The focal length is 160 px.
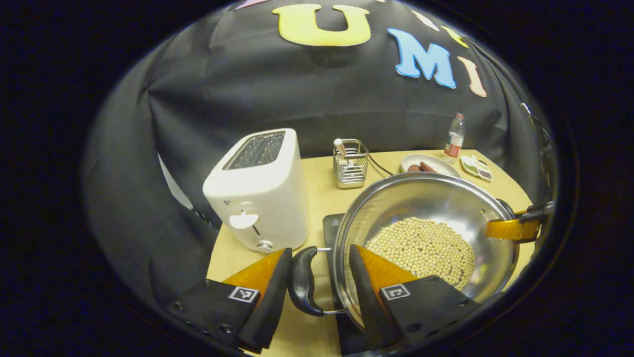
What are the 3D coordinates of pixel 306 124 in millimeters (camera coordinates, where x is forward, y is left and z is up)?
(477, 31, 201)

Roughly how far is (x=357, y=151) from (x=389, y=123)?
8.63 inches

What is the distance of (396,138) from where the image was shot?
54.6cm

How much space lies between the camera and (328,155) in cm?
56.4

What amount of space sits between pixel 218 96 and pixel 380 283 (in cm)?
57.5

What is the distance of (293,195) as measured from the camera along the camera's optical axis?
20.2 centimetres

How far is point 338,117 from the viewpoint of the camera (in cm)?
47.6

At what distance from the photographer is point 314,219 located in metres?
0.327

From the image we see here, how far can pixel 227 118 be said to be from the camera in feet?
1.335

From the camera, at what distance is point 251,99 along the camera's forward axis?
390 millimetres

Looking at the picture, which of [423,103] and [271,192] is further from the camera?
[423,103]

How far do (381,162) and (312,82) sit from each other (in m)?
0.367

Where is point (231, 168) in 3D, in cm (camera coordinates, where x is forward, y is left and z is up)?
(21.0, 12.6, 2.0)

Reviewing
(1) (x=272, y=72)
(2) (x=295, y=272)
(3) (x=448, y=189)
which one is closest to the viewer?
(2) (x=295, y=272)

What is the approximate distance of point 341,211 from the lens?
1.115 feet

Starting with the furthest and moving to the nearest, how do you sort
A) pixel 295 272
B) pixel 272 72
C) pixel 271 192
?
pixel 272 72 > pixel 271 192 > pixel 295 272

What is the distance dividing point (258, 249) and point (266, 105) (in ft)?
1.418

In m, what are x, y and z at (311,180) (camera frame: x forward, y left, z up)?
(0.446, 0.012, 0.000)

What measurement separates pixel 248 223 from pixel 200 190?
1.718 ft

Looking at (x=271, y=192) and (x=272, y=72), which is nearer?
(x=271, y=192)

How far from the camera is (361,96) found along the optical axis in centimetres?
43.8

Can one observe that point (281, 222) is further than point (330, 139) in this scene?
No

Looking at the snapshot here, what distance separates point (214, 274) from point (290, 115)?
1.678 feet
